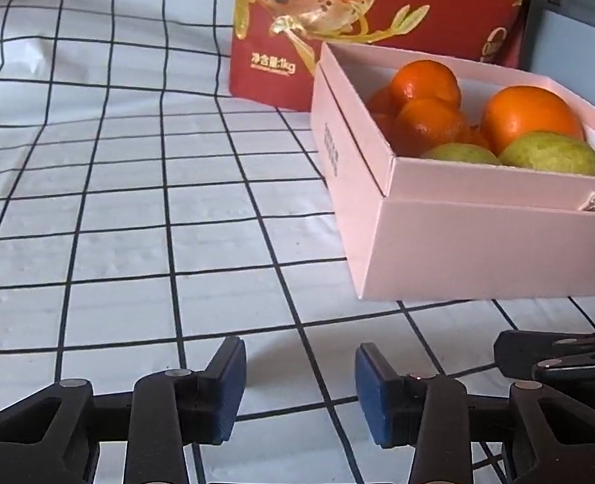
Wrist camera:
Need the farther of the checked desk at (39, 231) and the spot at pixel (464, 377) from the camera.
The checked desk at (39, 231)
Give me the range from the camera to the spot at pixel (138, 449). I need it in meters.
Around 0.070 m
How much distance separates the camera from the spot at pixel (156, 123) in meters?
Around 0.345 m
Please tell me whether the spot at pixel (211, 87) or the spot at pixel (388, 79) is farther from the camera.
The spot at pixel (211, 87)
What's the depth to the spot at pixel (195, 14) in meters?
Around 0.400 m
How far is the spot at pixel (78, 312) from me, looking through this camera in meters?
Around 0.183 m
